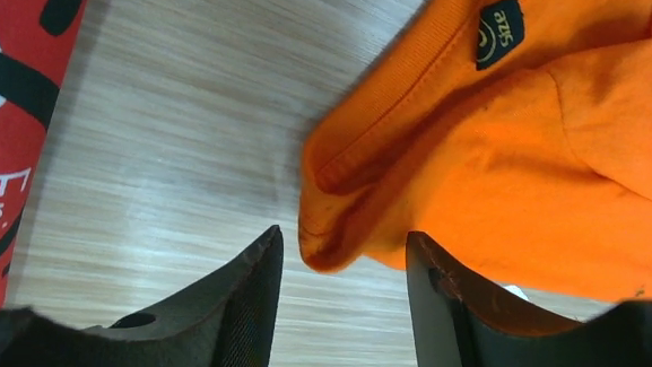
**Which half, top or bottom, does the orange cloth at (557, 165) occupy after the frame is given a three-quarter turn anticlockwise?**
bottom

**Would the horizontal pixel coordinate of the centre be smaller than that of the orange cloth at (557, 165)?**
yes

